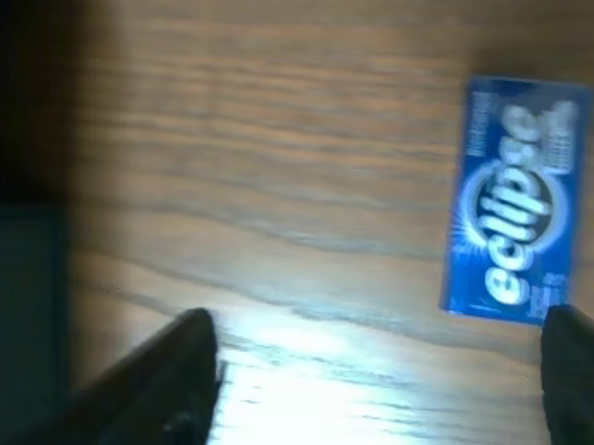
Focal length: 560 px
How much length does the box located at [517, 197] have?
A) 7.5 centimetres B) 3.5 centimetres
A
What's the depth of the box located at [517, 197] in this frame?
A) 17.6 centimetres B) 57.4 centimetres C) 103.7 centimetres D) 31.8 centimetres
A
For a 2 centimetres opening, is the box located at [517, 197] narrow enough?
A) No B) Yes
A
